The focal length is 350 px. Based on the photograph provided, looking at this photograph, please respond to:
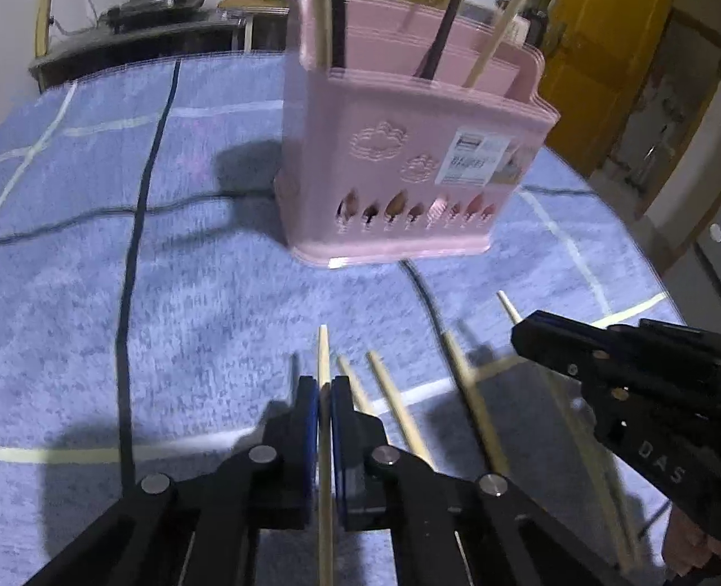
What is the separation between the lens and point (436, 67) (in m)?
0.158

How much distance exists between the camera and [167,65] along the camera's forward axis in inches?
13.30

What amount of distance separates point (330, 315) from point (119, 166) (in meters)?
0.212

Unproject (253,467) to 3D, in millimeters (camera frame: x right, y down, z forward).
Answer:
(-25, 43, 73)

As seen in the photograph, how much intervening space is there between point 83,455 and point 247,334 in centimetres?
10.1

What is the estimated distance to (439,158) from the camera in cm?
16.3

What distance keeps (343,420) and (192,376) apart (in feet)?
0.274

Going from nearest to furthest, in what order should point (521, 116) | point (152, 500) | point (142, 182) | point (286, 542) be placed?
point (152, 500) < point (286, 542) < point (521, 116) < point (142, 182)

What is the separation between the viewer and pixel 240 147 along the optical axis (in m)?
0.252

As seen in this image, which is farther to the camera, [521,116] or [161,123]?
[161,123]

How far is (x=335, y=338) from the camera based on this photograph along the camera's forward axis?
0.555ft

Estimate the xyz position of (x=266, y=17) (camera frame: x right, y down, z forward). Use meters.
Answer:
(-0.254, -0.828, 0.762)

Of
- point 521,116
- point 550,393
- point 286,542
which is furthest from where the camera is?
point 550,393

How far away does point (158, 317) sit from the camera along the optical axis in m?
0.152

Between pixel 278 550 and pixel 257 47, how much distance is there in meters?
1.464

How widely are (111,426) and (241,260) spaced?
0.112 meters

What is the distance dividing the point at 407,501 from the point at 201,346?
122 mm

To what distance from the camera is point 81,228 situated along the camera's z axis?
0.561ft

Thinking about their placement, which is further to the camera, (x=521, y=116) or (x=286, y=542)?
(x=521, y=116)

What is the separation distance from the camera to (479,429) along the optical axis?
156 millimetres

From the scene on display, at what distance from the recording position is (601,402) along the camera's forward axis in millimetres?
95

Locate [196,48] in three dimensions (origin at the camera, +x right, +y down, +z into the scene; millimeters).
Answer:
(-494, -784, 801)

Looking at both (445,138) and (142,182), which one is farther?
(142,182)
